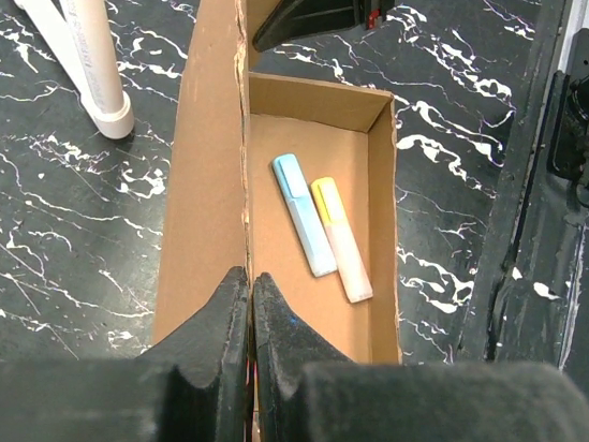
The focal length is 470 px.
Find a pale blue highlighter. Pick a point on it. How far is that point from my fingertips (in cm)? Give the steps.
Where the fingertips would meet: at (250, 278), depth ≈ 14.9 cm
Pale blue highlighter: at (286, 167), depth ≈ 42.6 cm
Forward = object depth - fingertip depth = 42.6 - 14.9 = 27.7 cm
Right of the fingertips ≈ 2.9 cm
Down from the fingertips ≈ -6.9 cm
Straight-line distance = √(forward² + right² + down²) = √(27.7² + 2.9² + (-6.9)²) = 28.7 cm
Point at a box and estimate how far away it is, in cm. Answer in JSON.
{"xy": [226, 214], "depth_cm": 16.3}
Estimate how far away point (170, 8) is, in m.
0.482
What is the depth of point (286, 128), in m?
0.453
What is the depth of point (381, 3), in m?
0.324
